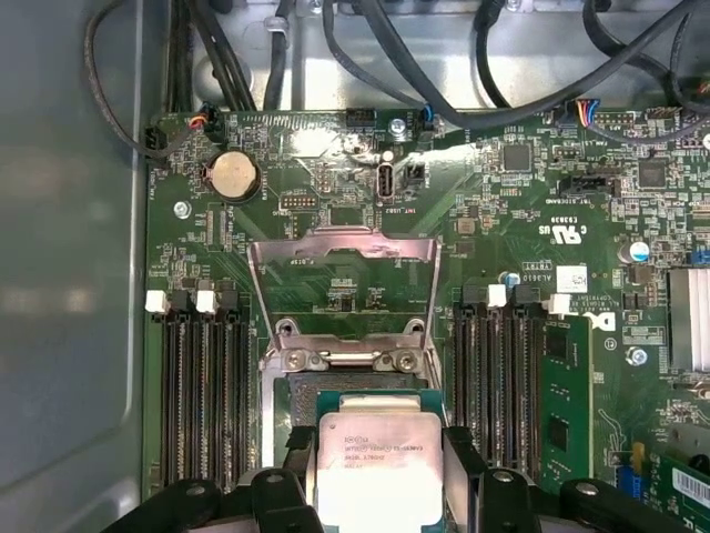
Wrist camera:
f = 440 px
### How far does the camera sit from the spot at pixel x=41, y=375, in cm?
13.4 cm

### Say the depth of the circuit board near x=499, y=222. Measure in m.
0.189 m

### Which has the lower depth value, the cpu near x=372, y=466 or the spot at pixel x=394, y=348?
the cpu near x=372, y=466

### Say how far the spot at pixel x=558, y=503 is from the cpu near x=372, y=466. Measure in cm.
6.1 cm

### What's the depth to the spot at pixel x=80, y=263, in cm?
15.3 cm

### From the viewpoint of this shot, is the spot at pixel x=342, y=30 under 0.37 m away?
yes

